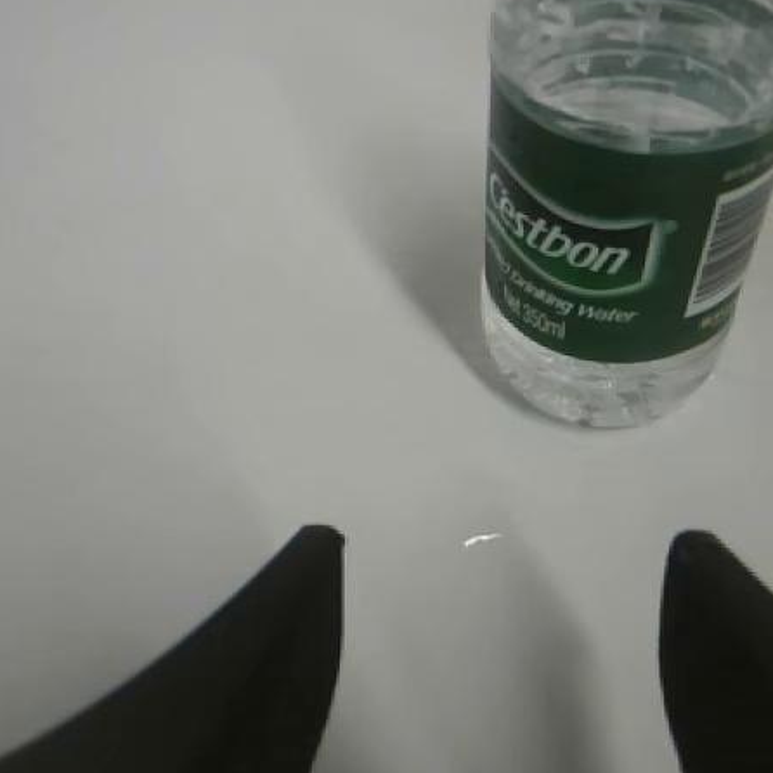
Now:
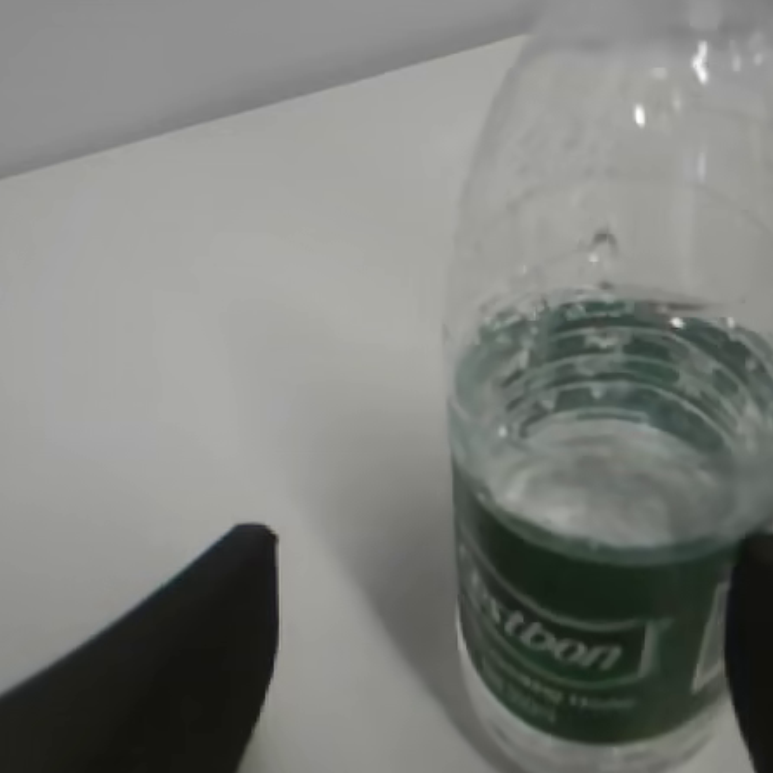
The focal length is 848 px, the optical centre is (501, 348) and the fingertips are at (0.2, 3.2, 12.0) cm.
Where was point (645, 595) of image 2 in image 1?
[655, 192]
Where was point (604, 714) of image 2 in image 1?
[607, 326]
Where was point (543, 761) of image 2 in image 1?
[548, 389]
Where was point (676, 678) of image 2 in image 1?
[675, 292]
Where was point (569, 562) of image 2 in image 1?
[591, 150]
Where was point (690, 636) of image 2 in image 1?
[691, 248]
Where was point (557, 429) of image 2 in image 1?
[589, 93]
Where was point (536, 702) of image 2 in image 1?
[548, 317]
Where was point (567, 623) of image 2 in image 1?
[583, 222]
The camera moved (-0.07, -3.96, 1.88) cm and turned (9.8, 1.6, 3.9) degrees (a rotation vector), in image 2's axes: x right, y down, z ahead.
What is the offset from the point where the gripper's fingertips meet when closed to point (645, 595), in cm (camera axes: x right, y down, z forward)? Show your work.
Same point in image 1: (655, 192)
Lens distortion: small
With the camera's turn undone = (655, 192) rotated by (-9.8, -1.6, -3.9) degrees = (622, 330)
Disparity in y = 330 - 595 = -265 px
Pixels from centre = 330 - 348 = -18 px
Depth = (focal length * move down - pixels from centre * move ahead) / disparity = (848 * (-3.96) - (-18) * 1.88) / (-265) = (-3358.08 - (-33.84)) / (-265) = -3324.24 / (-265) = 12.5 cm
Right of the camera = (x - centre x) * depth / focal length = (645 - 501) * 12.5 / 848 = 2.1 cm
Down from the camera = (y - centre y) * depth / focal length = (595 - 348) * 12.5 / 848 = 3.6 cm
Offset = (right, down, depth) - fingertips = (2.1, 3.6, 12.5) - (0.2, 3.2, 12.0) = (1.9, 0.4, 0.5) cm
Between the fingers? yes
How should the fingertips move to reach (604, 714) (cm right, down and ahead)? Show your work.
Same point in image 1: (607, 326)
Lens distortion: small
With the camera's turn undone = (607, 326) rotated by (-9.8, -1.6, -3.9) degrees = (587, 465)
Disparity in y = 465 - 714 = -249 px
Pixels from centre = 465 - 348 = 117 px
Depth = (focal length * move down - pixels from centre * move ahead) / disparity = (848 * (-3.96) - 117 * 1.88) / (-249) = (-3358.08 - 219.96) / (-249) = -3578.04 / (-249) = 14.4 cm
Right of the camera = (x - centre x) * depth / focal length = (604 - 501) * 14.4 / 848 = 1.7 cm
Down from the camera = (y - centre y) * depth / focal length = (714 - 348) * 14.4 / 848 = 6.2 cm
Offset = (right, down, depth) - fingertips = (1.7, 6.2, 14.4) - (0.2, 3.2, 12.0) = (1.5, 3.0, 2.4) cm
Between the fingers? no
